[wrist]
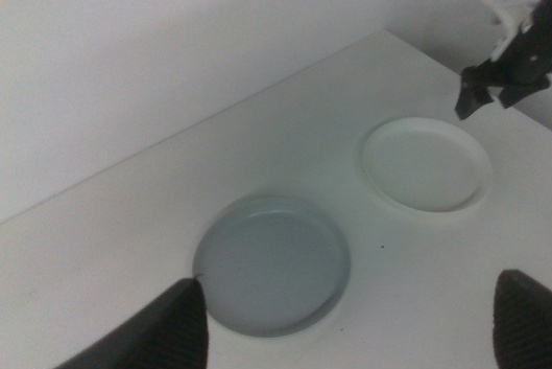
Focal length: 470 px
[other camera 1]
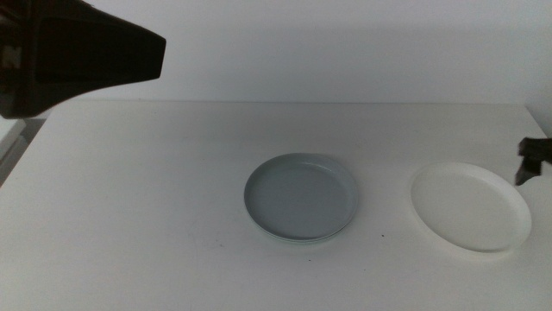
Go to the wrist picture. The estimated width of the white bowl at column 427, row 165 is 7 inches.
